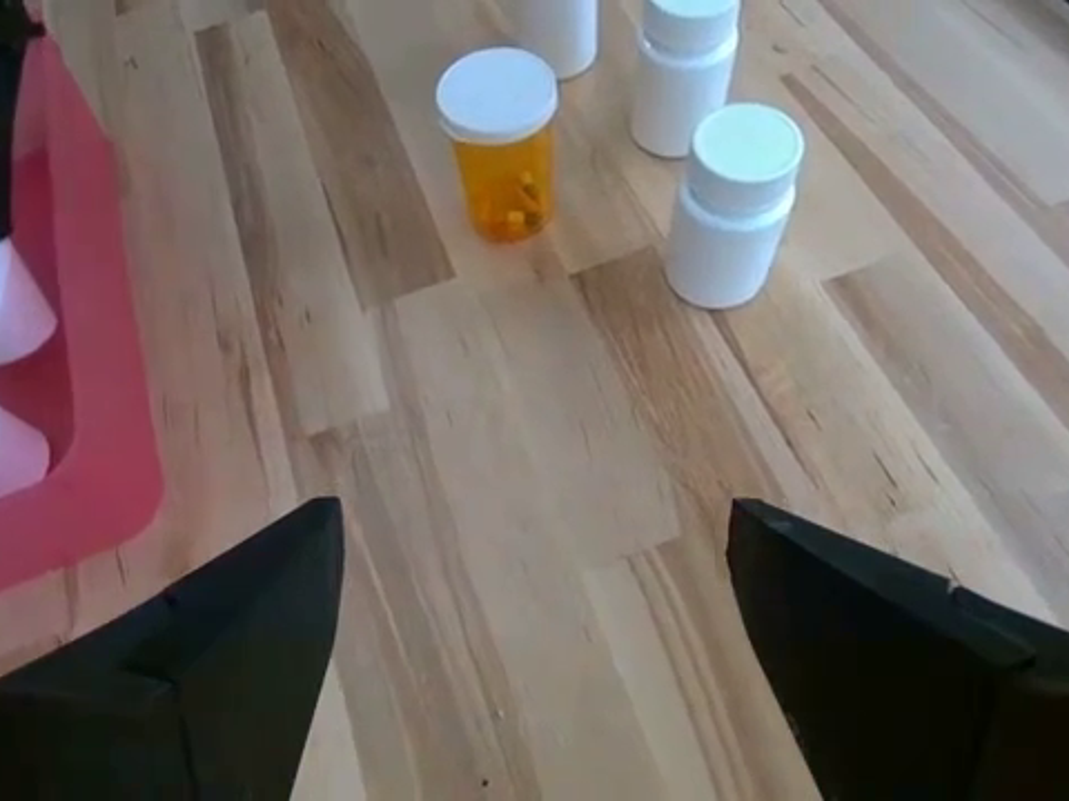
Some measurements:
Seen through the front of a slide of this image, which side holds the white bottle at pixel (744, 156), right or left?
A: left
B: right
B
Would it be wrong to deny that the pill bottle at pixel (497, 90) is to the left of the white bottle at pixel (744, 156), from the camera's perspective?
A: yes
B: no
A
